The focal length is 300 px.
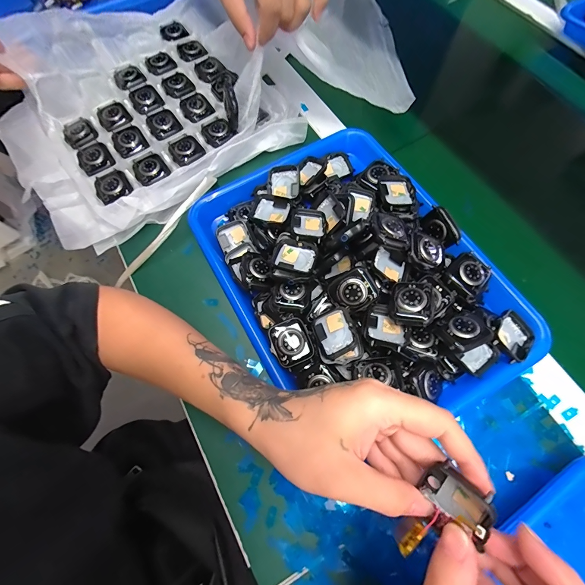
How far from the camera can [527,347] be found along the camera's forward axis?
11.08 inches

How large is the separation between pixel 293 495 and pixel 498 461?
0.612 ft

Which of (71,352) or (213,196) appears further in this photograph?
(213,196)

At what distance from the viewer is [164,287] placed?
371mm

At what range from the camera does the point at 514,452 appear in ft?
0.895

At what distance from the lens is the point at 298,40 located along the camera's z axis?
0.330 metres

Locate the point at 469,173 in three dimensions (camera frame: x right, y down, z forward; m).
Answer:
(0.259, -0.174, 0.444)

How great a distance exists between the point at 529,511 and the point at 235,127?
474 mm

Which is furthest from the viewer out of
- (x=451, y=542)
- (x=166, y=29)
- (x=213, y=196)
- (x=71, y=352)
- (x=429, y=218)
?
(x=166, y=29)

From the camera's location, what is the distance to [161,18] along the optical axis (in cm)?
46.1

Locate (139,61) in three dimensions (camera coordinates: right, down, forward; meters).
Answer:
(-0.218, -0.329, 0.430)

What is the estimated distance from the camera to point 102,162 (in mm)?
377

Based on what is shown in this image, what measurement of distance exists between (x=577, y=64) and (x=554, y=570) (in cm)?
66.1

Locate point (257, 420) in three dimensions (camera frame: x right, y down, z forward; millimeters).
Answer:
(-23, 84, 198)

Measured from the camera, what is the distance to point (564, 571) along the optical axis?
0.139 metres

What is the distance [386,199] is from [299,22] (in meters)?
0.207

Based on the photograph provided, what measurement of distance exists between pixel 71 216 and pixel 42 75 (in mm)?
198

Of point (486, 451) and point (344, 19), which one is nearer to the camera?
point (486, 451)

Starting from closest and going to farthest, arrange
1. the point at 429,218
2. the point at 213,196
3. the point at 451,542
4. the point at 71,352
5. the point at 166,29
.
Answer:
the point at 451,542 → the point at 71,352 → the point at 429,218 → the point at 213,196 → the point at 166,29

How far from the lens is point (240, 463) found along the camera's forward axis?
282 mm

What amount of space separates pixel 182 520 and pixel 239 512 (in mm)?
118

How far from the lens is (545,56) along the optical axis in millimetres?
493

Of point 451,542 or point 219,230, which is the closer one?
point 451,542
